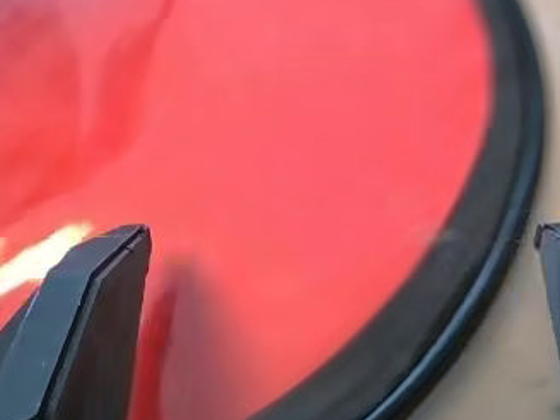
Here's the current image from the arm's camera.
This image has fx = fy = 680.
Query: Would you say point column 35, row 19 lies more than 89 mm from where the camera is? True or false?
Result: true
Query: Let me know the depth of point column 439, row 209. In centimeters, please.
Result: Point column 439, row 209 sits about 13.9 cm away.
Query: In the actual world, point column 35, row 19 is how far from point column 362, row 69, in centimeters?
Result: The distance is about 8.0 cm.
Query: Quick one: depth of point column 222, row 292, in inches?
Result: The depth is 5.1 in.
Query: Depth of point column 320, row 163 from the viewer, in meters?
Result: It's 0.143 m away.
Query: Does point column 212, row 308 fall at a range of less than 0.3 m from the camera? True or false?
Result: true
